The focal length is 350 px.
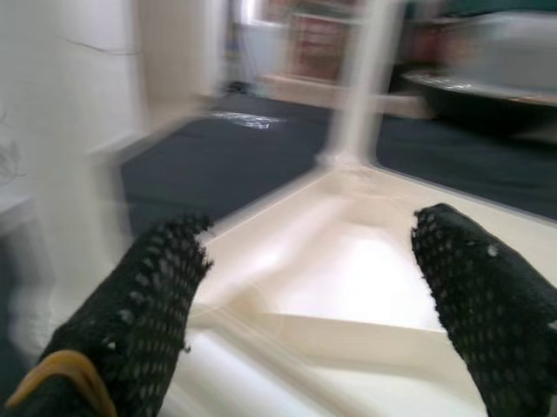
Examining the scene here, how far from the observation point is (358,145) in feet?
1.429

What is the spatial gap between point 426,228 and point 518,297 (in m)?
0.031

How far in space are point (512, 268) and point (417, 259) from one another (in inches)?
1.20

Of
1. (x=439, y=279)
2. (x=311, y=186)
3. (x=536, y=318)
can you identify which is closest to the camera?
(x=536, y=318)

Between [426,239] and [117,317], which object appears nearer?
[117,317]

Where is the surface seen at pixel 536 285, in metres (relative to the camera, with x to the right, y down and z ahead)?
(0.046, 0.016, 0.063)

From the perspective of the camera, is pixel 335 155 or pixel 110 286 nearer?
pixel 110 286

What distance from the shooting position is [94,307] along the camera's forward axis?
0.200ft

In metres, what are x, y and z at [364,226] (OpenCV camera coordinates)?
(0.086, 0.027, 0.362)

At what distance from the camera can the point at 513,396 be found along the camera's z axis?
63 millimetres

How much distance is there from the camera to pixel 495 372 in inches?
2.61

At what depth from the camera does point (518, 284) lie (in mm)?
65

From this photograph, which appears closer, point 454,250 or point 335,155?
point 454,250

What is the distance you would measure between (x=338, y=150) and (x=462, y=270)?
1.242 ft

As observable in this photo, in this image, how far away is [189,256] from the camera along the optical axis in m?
0.087

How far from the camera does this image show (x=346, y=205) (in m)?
0.384

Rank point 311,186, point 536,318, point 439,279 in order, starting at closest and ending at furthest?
1. point 536,318
2. point 439,279
3. point 311,186

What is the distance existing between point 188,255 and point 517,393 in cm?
7.2

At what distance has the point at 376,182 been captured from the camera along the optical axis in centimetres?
40.0

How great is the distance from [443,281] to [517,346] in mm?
23

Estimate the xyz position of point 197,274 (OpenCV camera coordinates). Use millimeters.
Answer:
(-21, 19, 91)

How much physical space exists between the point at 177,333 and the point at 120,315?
19 mm

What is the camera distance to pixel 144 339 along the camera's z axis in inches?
2.45
